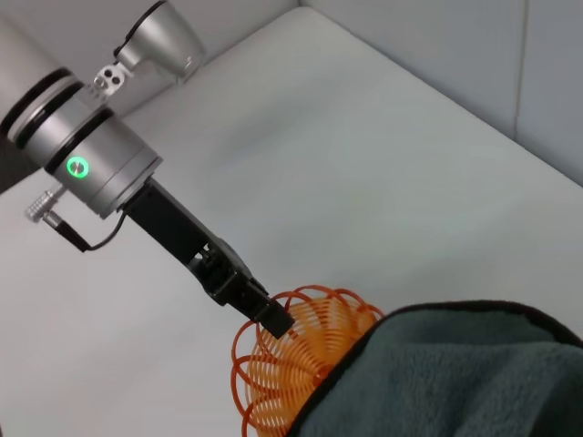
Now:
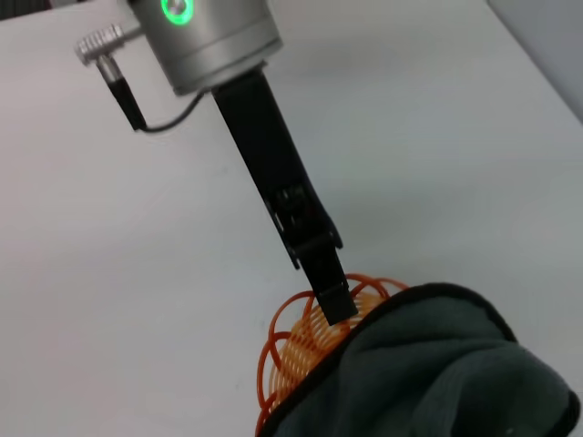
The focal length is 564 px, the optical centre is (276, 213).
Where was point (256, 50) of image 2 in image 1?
[143, 170]
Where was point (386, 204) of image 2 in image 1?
[331, 228]
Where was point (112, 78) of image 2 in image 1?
[56, 224]
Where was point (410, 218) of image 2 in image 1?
[353, 233]
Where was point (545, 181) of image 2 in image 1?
[451, 164]
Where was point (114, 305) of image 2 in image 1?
[143, 387]
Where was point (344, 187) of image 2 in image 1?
[294, 227]
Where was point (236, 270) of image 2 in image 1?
[229, 325]
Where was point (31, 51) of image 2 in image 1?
[22, 212]
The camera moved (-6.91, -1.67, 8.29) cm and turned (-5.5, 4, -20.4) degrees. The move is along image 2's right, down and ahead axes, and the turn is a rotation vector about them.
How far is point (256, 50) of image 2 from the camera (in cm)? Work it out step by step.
Same point in image 1: (143, 170)
Lens distortion: small
With the camera's turn undone = (143, 170) rotated by (5.5, -4, 20.4) degrees = (133, 62)
Disparity in x = 133 - 256 = -123 px
Pixels from centre = 133 - 276 = -143 px
Depth = (focal length × move right - pixels from centre × move ahead) / disparity = (564 × (-6.91) - (-143) × 8.29) / (-123) = (-3897.24 - (-1185.47)) / (-123) = -2711.77 / (-123) = 22.0 cm
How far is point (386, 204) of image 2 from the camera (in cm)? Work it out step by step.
Same point in image 1: (331, 228)
Lens distortion: small
With the camera's turn undone = (331, 228) rotated by (5.5, -4, 20.4) degrees = (293, 186)
Disparity in x = 293 - 386 = -93 px
Pixels from centre = 293 - 276 = 17 px
Depth = (focal length × move right - pixels from centre × move ahead) / disparity = (564 × (-6.91) - 17 × 8.29) / (-93) = (-3897.24 - 140.93) / (-93) = -4038.17 / (-93) = 43.4 cm
